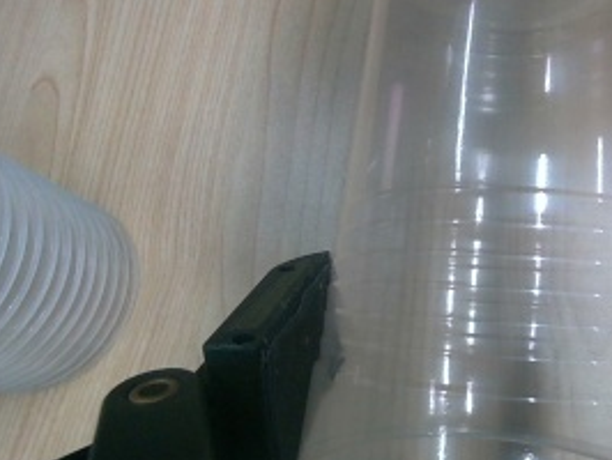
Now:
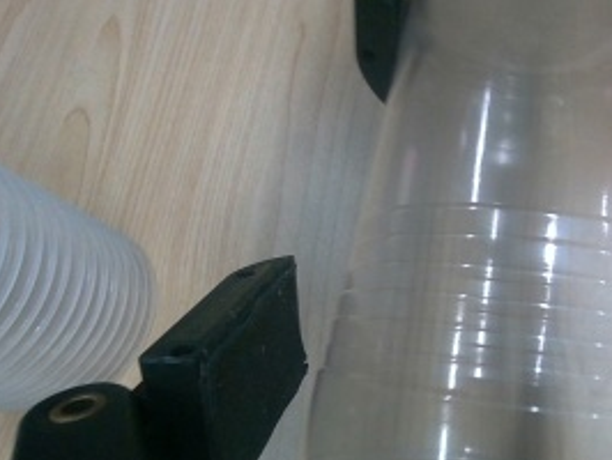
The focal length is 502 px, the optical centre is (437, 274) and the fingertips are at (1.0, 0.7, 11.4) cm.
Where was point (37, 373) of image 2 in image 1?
[14, 353]
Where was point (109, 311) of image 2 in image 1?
[87, 287]
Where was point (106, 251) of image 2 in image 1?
[83, 225]
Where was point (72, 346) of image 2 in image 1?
[49, 324]
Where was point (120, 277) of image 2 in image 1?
[98, 251]
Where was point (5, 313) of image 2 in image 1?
out of view
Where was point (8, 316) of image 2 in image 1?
out of view
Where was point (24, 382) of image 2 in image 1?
[1, 362]
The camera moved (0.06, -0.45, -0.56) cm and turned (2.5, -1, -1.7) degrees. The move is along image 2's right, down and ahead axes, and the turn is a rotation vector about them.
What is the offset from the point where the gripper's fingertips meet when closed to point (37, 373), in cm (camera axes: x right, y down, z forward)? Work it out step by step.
In image 1: (14, 353)
Lens distortion: small
With the camera's turn undone = (14, 353) rotated by (-2.5, 1, 1.7) degrees = (23, 362)
Disparity in x = 23 - 37 = -14 px
Pixels from centre = 23 - 437 = -414 px
Depth = (focal length * move right - pixels from centre * move ahead) / disparity = (502 * 0.06 - (-414) * (-0.56)) / (-14) = (30.12 - 231.84) / (-14) = -201.72 / (-14) = 14.4 cm
Right of the camera = (x - centre x) * depth / focal length = (37 - 437) * 14.4 / 502 = -11.5 cm
Down from the camera = (y - centre y) * depth / focal length = (373 - 274) * 14.4 / 502 = 2.8 cm
Offset = (right, down, depth) - fingertips = (-11.5, 2.8, 14.4) - (1.0, 0.7, 11.4) = (-12.5, 2.1, 3.0) cm
Would closing now pinch that exact spot? no
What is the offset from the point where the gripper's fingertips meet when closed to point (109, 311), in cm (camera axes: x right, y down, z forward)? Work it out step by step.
In image 1: (87, 287)
Lens distortion: small, but the parallax is too slight for a reliable depth
Depth by eye ≈ 16.3 cm
Right of the camera = (x - centre x) * depth / focal length = (109 - 437) * 16.3 / 502 = -10.7 cm
Down from the camera = (y - centre y) * depth / focal length = (311 - 274) * 16.3 / 502 = 1.2 cm
Offset = (right, down, depth) - fingertips = (-10.7, 1.2, 16.3) - (1.0, 0.7, 11.4) = (-11.7, 0.5, 4.9) cm
Would closing now pinch that exact spot? no
